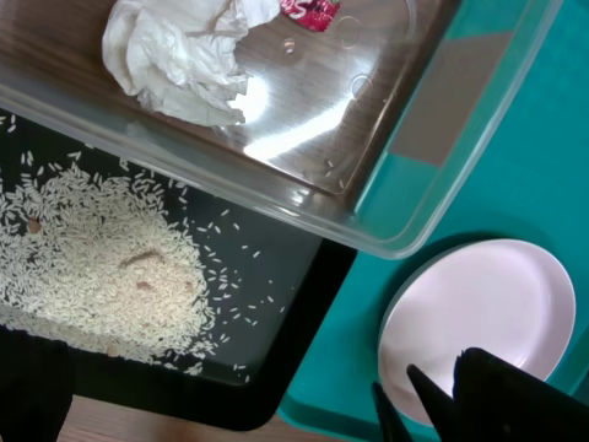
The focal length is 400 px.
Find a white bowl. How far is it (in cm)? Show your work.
Pixel: (487, 298)
Endpoints: (378, 361), (571, 286)
Size in pixels = √((571 − 378)² + (361 − 286)²) = 207 px
True size ≈ 18.9 cm
Depth = focal length × true size / size in pixels = 400 × 18.9 / 207 = 36.5 cm
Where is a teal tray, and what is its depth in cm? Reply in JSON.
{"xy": [557, 192], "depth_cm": 34.1}
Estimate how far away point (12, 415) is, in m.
0.073
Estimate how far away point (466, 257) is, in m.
0.337
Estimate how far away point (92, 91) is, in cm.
25.7
